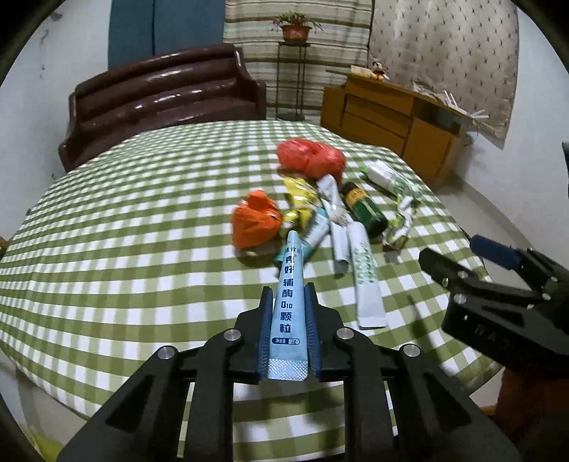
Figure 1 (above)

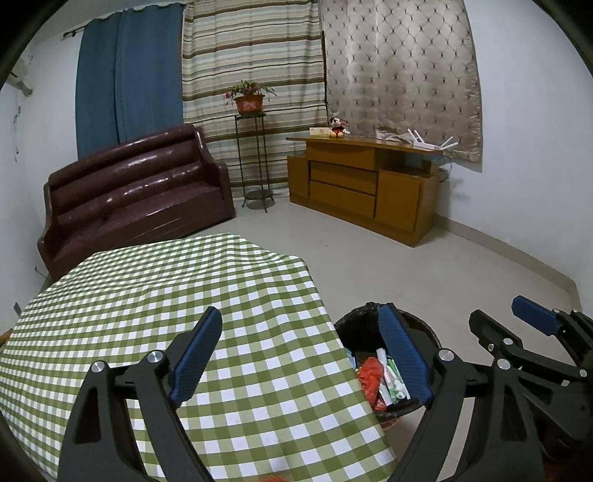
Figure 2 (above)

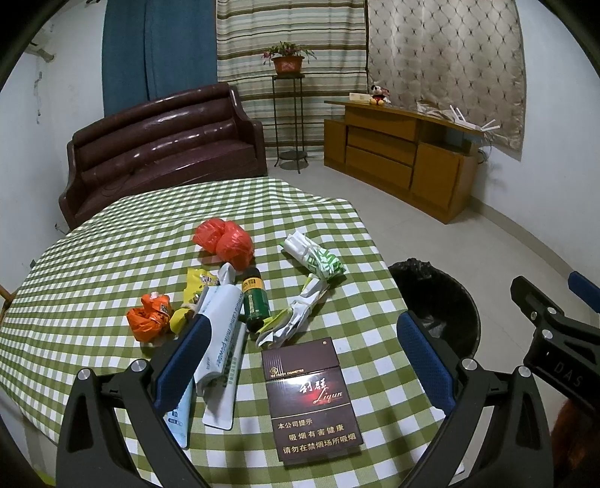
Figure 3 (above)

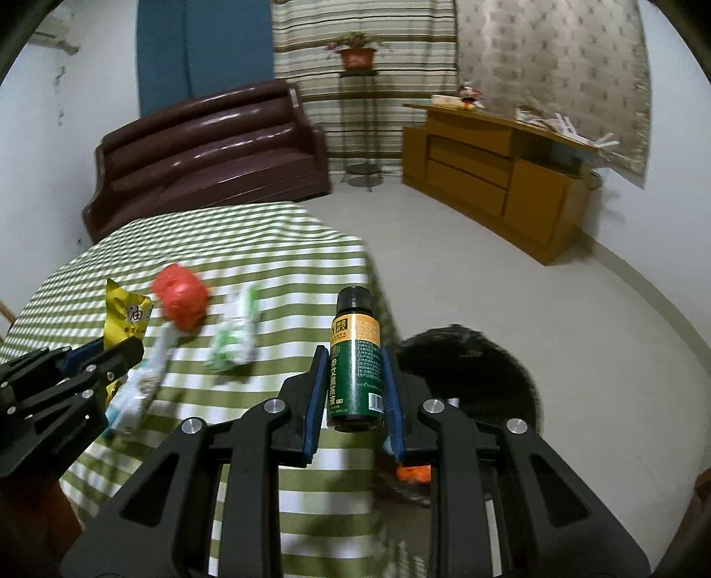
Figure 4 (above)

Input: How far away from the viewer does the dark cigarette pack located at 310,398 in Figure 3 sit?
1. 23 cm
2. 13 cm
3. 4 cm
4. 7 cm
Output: 2
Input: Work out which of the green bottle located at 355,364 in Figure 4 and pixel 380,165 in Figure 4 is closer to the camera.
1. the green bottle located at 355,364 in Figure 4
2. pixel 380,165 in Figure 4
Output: 1
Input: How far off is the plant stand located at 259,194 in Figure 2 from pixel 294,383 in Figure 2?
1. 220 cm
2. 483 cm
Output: 1
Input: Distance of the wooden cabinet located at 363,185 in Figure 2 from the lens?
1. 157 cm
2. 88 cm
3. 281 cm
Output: 1
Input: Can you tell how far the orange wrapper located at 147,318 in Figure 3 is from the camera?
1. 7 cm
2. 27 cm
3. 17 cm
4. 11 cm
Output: 3
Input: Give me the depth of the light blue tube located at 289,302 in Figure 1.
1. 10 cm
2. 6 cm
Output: 1
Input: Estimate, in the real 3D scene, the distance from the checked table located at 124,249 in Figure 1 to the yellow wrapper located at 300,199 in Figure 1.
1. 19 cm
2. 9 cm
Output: 1
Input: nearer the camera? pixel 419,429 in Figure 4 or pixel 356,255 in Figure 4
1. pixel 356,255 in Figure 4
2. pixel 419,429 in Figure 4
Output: 2
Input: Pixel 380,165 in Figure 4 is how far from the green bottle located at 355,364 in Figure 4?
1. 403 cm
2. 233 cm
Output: 2
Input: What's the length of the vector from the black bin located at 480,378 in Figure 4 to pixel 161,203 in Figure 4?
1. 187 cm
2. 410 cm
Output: 1
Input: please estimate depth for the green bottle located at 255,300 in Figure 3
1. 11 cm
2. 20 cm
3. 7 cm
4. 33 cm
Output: 2
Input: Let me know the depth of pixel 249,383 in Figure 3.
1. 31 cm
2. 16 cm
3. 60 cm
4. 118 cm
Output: 2
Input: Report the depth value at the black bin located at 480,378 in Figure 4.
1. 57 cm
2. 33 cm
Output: 2
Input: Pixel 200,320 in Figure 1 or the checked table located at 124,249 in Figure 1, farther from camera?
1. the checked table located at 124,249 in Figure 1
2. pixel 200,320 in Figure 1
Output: 1
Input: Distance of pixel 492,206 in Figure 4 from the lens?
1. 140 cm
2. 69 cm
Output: 1
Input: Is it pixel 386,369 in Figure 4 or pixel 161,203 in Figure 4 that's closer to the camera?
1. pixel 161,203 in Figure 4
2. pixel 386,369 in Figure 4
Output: 2
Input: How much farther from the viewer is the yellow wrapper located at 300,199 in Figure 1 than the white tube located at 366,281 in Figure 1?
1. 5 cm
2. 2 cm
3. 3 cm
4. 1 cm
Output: 1
